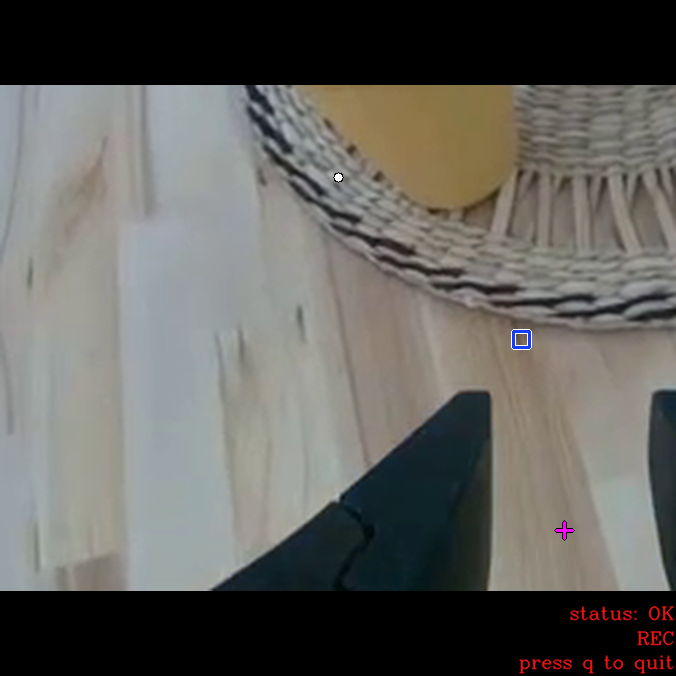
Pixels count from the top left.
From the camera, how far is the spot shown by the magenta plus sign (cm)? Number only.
29.4
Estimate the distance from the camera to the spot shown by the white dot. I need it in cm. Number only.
38.3
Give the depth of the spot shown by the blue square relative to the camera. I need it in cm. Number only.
32.6
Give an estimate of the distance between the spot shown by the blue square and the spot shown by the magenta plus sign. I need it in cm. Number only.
7.3
